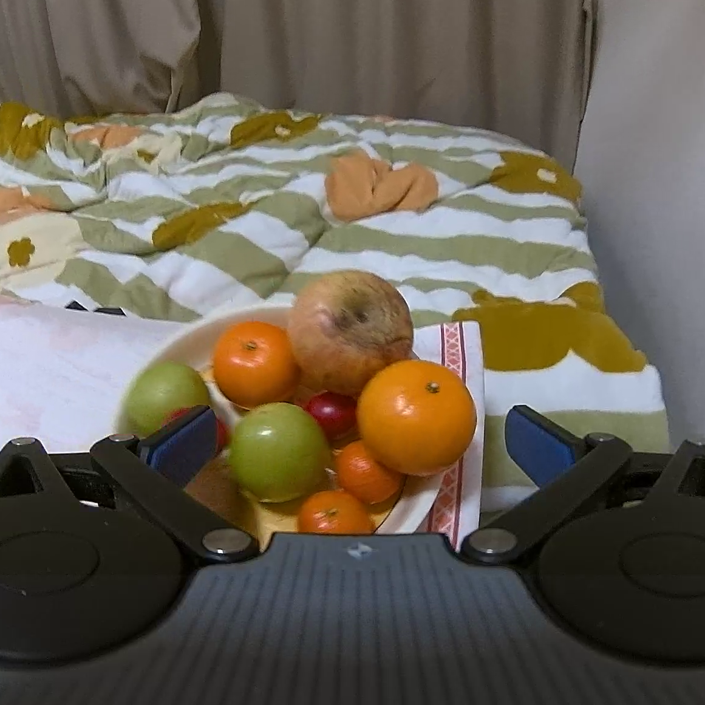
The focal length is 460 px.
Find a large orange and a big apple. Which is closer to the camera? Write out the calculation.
Large orange: at (416, 415), depth ≈ 20.5 cm
Big apple: at (352, 330), depth ≈ 23.7 cm
Comparison: 20.5 < 23.7
Closer: large orange
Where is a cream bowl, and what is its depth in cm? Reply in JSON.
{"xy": [182, 337], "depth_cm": 29.4}
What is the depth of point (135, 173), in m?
0.874
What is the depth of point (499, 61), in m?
1.154
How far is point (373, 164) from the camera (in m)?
0.877
